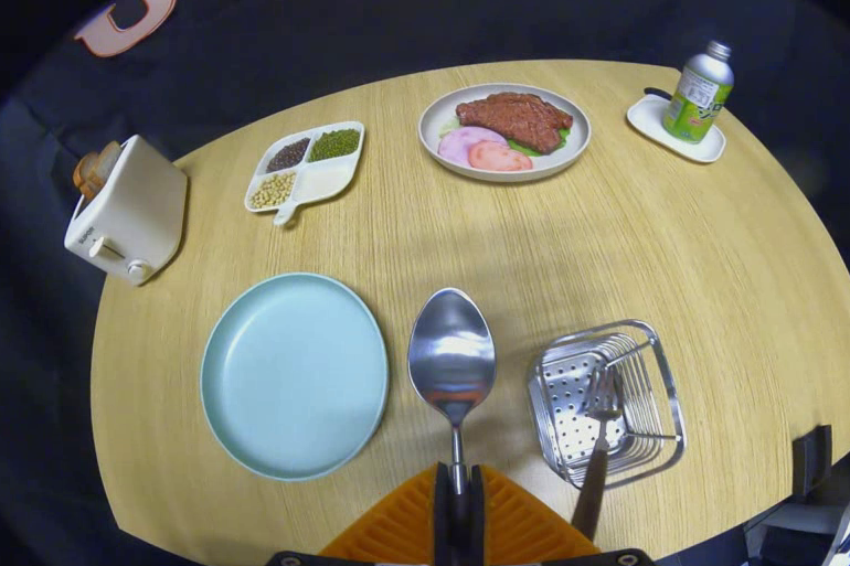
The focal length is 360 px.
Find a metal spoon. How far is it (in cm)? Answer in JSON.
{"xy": [448, 349], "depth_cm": 14.9}
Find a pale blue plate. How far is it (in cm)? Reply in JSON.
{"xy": [297, 354], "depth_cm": 31.4}
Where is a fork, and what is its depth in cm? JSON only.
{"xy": [601, 404], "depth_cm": 27.2}
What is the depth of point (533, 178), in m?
0.344
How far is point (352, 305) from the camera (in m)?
0.314
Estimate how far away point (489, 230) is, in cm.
34.2
